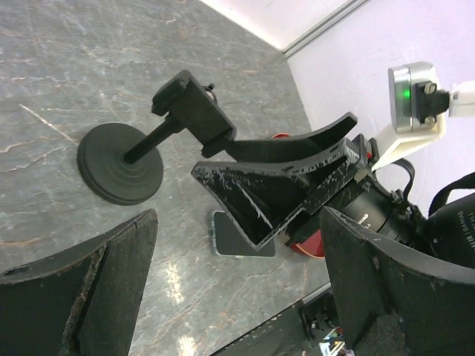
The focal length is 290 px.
* **forward TCP travel left to the phone at (228, 238):** 0.144 m.
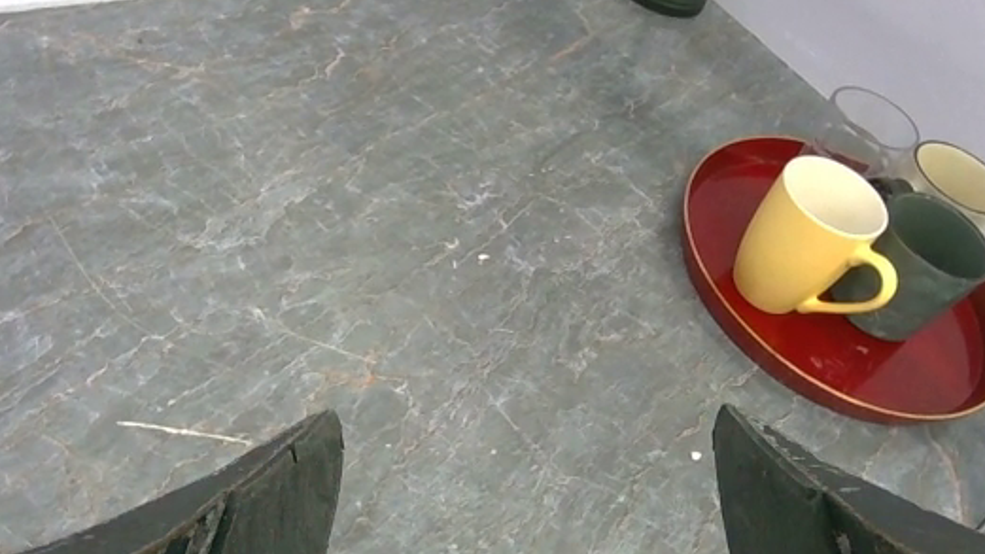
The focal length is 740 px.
* **forward TCP travel left to the yellow mug at (804, 235):** 0.294 m.
